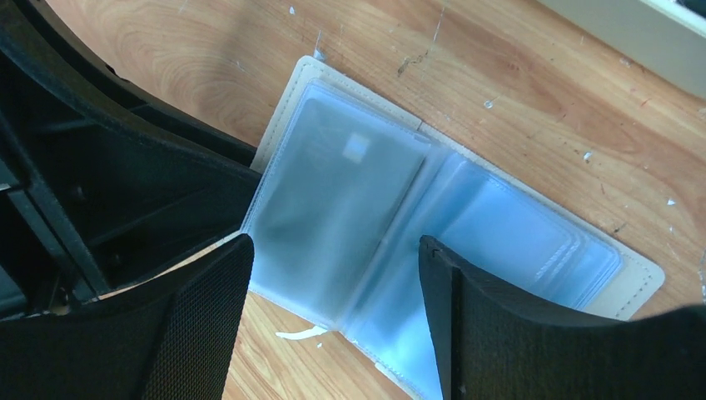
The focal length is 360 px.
Comparing how far point x=26, y=186 and point x=428, y=215 are from the camera, the farther is point x=428, y=215.
The distance from the camera to point x=346, y=35 is 16.3 centimeters.
The range from the camera to point x=51, y=112 is 10.3 centimeters.
